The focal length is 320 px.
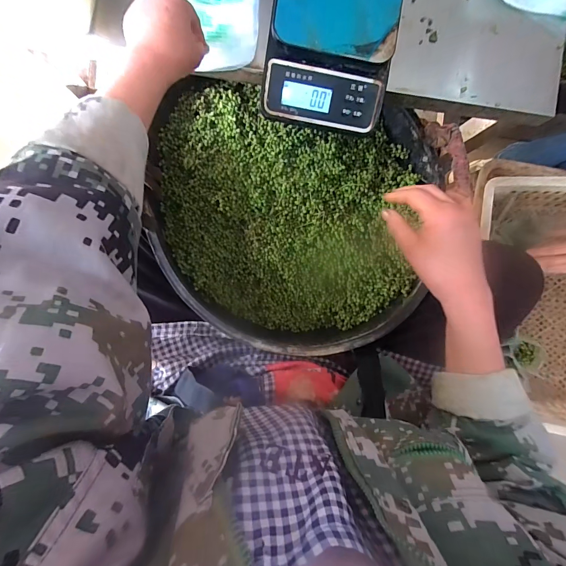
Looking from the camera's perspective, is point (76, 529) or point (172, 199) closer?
point (76, 529)

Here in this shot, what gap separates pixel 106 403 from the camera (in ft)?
0.571

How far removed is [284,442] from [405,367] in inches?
11.16

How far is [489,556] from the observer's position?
0.592 feet

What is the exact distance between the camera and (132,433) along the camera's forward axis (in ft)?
0.641

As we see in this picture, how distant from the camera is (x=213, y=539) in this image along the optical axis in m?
0.151

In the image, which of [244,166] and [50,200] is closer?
[50,200]

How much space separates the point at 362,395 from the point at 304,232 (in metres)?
0.257

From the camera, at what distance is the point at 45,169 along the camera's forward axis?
0.693 ft

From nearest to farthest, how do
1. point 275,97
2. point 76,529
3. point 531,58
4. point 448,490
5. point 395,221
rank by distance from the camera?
point 76,529 < point 448,490 < point 395,221 < point 275,97 < point 531,58

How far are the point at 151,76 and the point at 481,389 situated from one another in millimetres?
433

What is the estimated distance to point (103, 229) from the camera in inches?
8.28

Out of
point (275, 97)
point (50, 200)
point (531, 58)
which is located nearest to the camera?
point (50, 200)

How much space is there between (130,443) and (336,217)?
1.361 ft

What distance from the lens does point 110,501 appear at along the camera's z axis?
6.10 inches

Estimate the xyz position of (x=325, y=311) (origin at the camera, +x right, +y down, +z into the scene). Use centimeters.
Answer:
(6.8, 4.6, 51.4)

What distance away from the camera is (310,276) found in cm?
52.4

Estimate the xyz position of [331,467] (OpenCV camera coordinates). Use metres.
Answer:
(0.033, 0.123, 0.214)

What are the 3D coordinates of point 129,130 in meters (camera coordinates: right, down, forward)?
(-0.127, -0.126, 0.265)

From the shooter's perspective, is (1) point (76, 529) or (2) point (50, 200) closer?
(1) point (76, 529)

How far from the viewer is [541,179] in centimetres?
57.6

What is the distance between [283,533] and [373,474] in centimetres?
7.6

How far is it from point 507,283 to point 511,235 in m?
0.272
